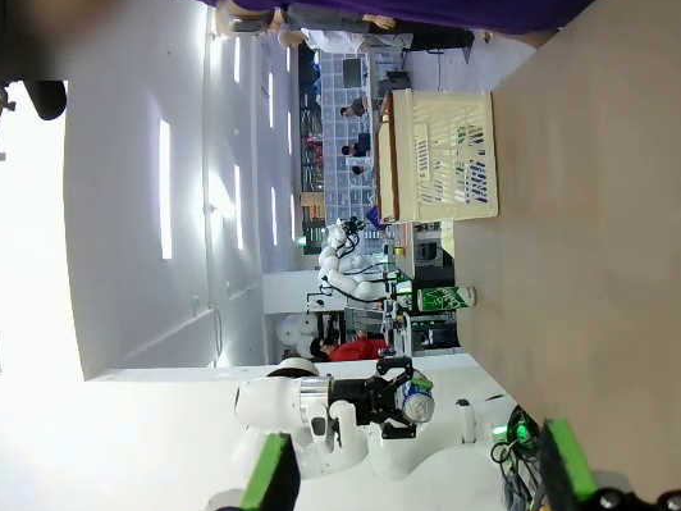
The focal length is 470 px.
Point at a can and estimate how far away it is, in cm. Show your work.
Location: (415, 401)
Opposite edges: (414, 377), (419, 423)
Size in the image = √((419 − 414)² + (423 − 377)²) = 46 px
True size ≈ 7.7 cm
Depth = focal length × true size ÷ size in the image = 470 × 7.7 ÷ 46 = 78.7 cm
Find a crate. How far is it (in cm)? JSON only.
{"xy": [435, 135], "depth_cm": 80.7}
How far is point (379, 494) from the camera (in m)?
1.502
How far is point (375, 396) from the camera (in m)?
0.736
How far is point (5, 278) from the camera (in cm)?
183.0
